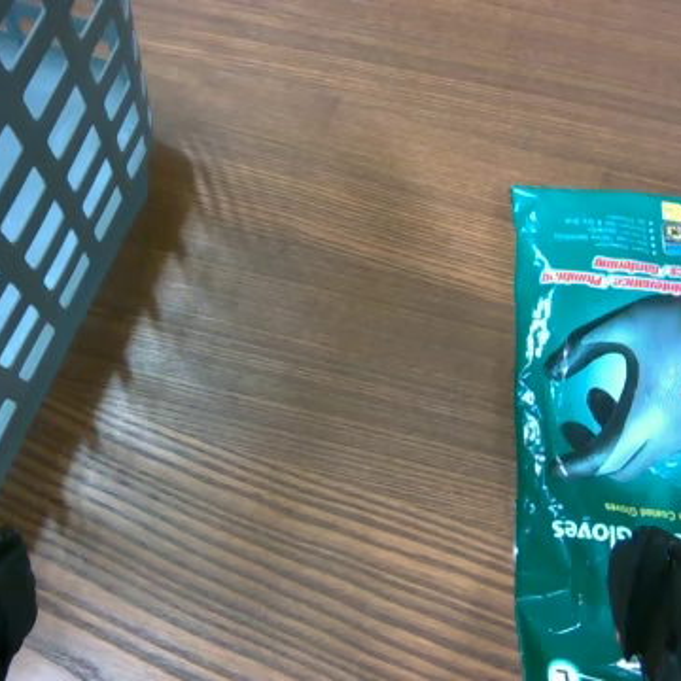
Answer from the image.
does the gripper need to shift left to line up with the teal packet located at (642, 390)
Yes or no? No.
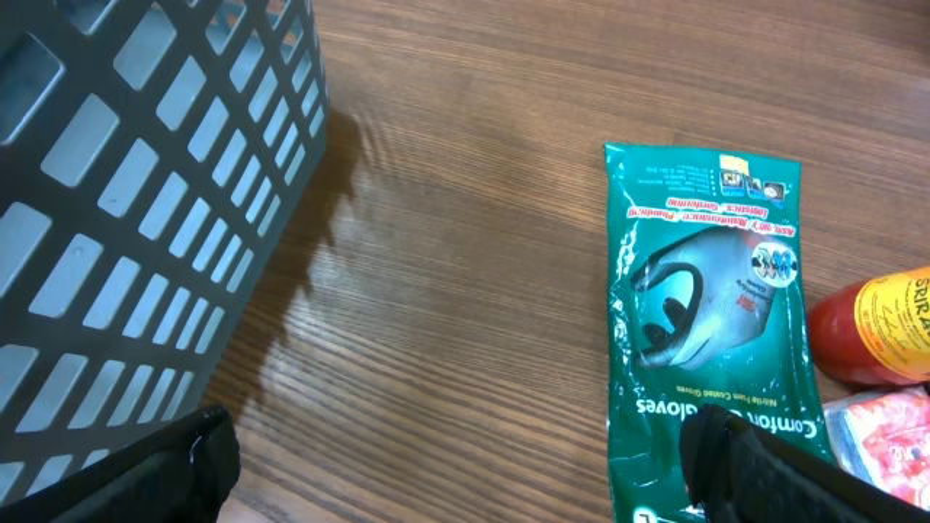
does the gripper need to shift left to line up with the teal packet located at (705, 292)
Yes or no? No.
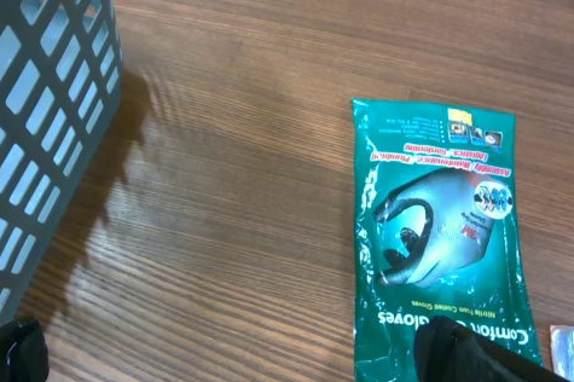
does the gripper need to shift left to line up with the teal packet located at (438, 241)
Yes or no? No.
